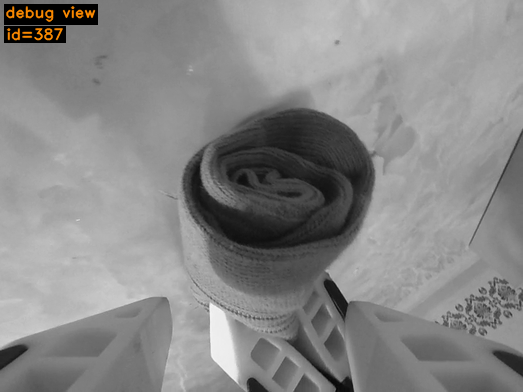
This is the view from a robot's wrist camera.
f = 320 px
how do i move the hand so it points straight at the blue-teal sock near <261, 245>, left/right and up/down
Lining the jaws up with the blue-teal sock near <261, 245> requires a translation of 0.1 centimeters right and 1.6 centimeters up.
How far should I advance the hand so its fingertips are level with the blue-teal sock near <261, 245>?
The approach depth from the fingertips to the blue-teal sock near <261, 245> is about 1.3 centimeters.
